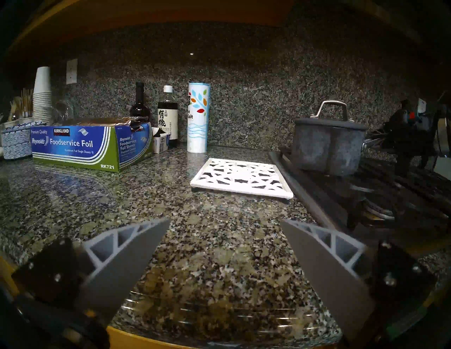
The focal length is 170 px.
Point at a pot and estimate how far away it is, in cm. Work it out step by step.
Location: (326, 146)
Endpoints: (295, 130), (362, 142)
Span in pixels = √((362 − 295)² + (142 − 130)²) = 68 px
Physical span ≈ 13.2 cm
Depth = focal length × physical span / span in pixels = 170 × 13.2 / 68 = 33.0 cm
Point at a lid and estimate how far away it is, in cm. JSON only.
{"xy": [351, 125], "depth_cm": 27.8}
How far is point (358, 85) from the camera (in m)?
0.573
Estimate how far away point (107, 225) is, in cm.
19.2
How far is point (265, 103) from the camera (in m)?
0.623
